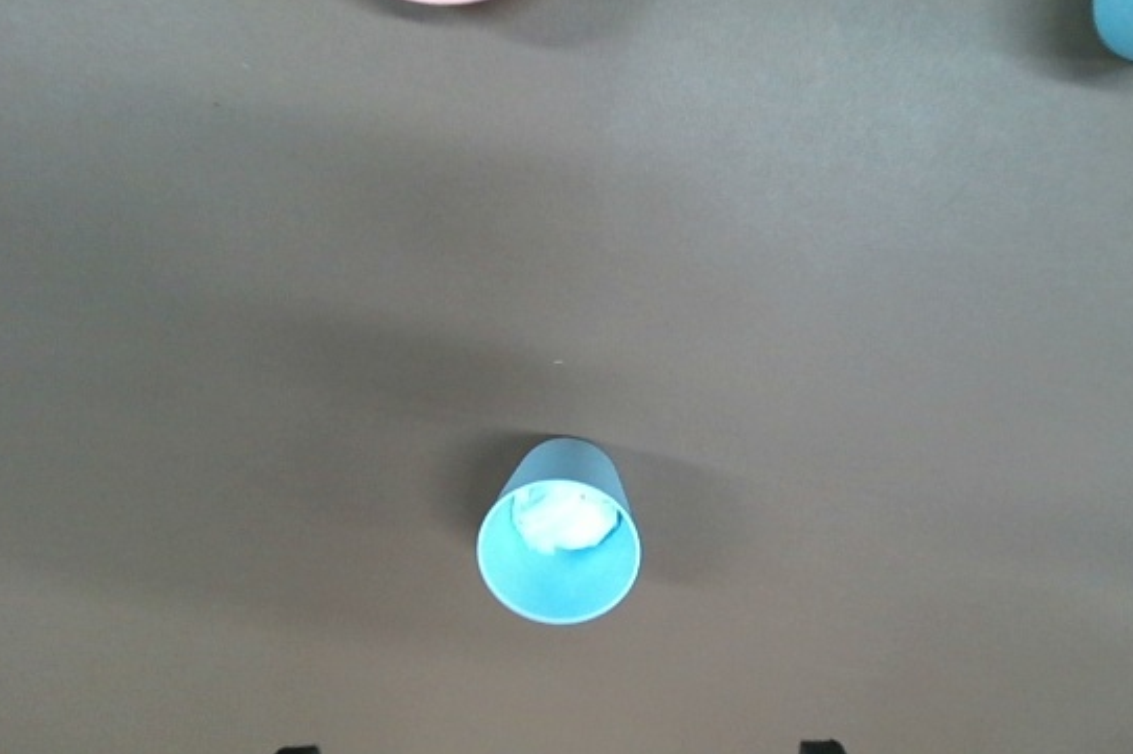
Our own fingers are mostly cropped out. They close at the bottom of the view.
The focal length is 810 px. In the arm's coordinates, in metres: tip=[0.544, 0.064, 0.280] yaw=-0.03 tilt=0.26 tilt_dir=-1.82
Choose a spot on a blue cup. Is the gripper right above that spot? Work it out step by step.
Blue cup: at (555, 581)
Going straight down, the gripper lands at: (621, 373)
Gap right in the image ≈ -0.034 m
Gap up in the image ≈ -0.099 m
Image right, in the arm's axes = (cos(yaw), sin(yaw)) = (cos(-0.03), sin(-0.03)) = (1.000, -0.030)
Image up, in the arm's axes = (-sin(yaw), cos(yaw)) = (0.030, 1.000)
Move = gap right * image right + gap up * image up = -0.034 * (1.000, -0.030) + (-0.099) * (0.030, 1.000) = (-0.037, -0.098) m
New position = tip + move = (0.544, 0.064) + (-0.037, -0.098) = (0.507, -0.034) m
Distance to move = sqrt((-0.037)^2 + (-0.098)^2) = 0.105 m
Lined up (within 0.02 m)? 0.105 >= 0.02, so no
